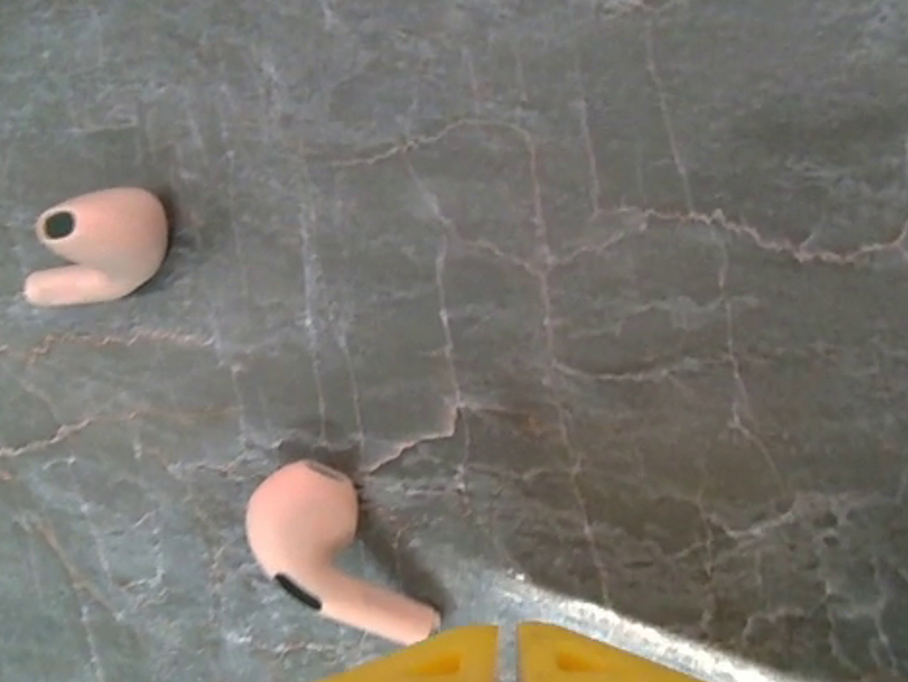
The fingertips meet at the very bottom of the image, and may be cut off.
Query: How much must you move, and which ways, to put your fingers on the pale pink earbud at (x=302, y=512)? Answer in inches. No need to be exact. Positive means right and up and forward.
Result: -1, 0, 1
